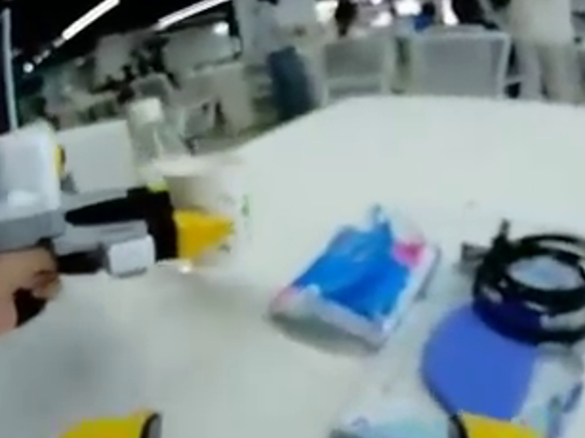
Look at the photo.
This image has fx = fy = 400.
(1) How far into the scene is the point at [44, 94], counting from the camera?
[A] 467.7 centimeters [B] 228.3 centimeters
Solution: A
(2) How far into the scene is the pouch located at [471, 381], counting from the camera?
[A] 96.9 centimeters [B] 211.8 centimeters [C] 20.3 centimeters [D] 44.3 centimeters
Solution: C
(3) Given the point at [322, 90] and the cup located at [204, 191], return the one farther from the camera.
[A] the cup located at [204, 191] [B] the point at [322, 90]
Solution: B
(4) Farther one, the point at [286, 44] or the point at [121, 82]?
[A] the point at [121, 82] [B] the point at [286, 44]
Solution: A
